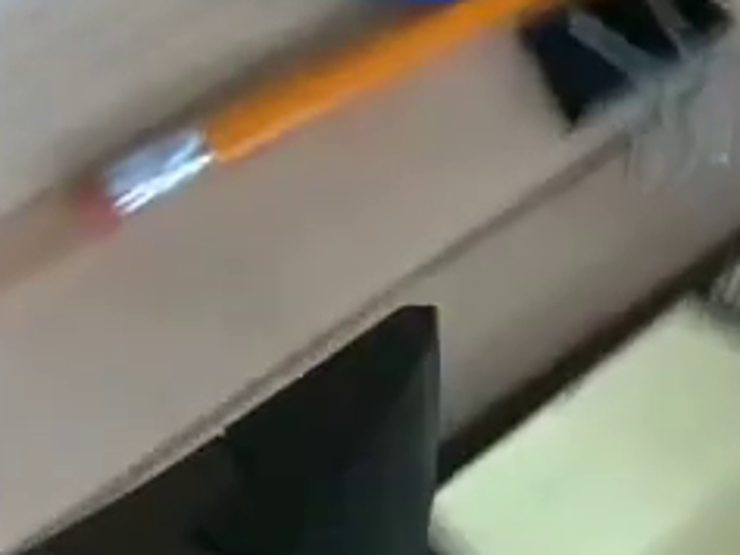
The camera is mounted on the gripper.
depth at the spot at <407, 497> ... 0.090 m.
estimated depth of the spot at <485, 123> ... 0.171 m.
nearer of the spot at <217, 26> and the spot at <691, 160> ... The spot at <217, 26>.
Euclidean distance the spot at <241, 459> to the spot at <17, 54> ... 0.098 m.
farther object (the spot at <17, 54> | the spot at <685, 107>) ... The spot at <685, 107>.
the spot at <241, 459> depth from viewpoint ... 0.074 m.
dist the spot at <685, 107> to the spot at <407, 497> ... 0.116 m.
